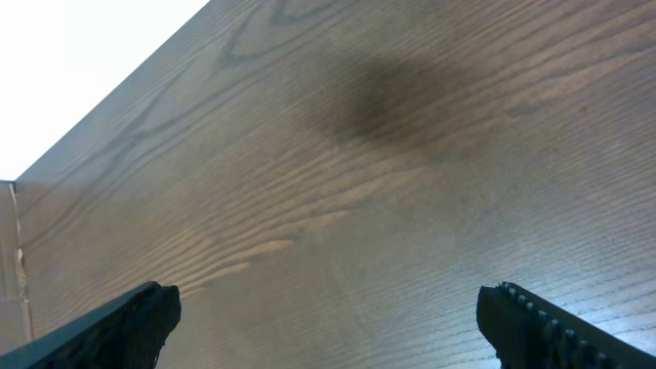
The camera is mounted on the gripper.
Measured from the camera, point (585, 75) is 26.4 cm away.
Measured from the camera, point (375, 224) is 32.2 cm away.
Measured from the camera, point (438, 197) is 30.1 cm away.
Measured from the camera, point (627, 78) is 25.2 cm away.
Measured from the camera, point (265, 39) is 40.3 cm away.
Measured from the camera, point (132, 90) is 49.8 cm away.
